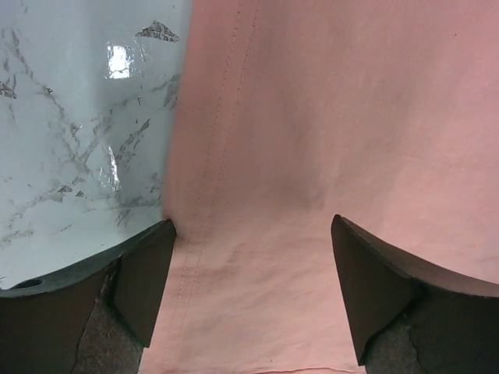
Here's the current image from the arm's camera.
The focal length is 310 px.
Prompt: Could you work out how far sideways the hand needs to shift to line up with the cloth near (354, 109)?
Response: right: 1.9 inches

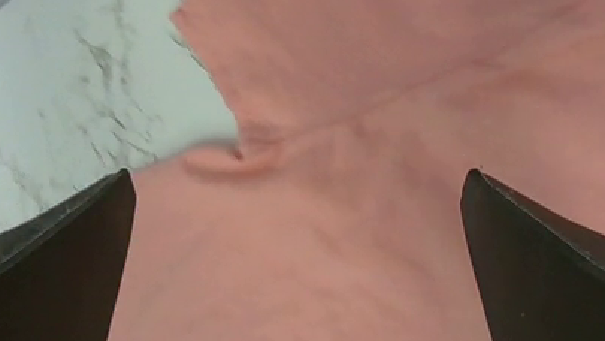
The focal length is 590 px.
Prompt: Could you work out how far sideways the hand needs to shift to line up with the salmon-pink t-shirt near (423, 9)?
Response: right: 2.4 inches

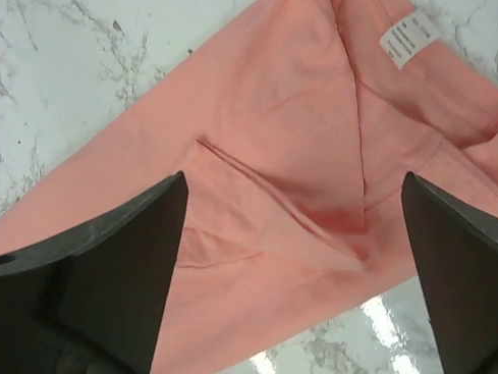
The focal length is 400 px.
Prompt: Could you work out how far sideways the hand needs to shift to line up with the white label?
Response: right: 3.2 inches

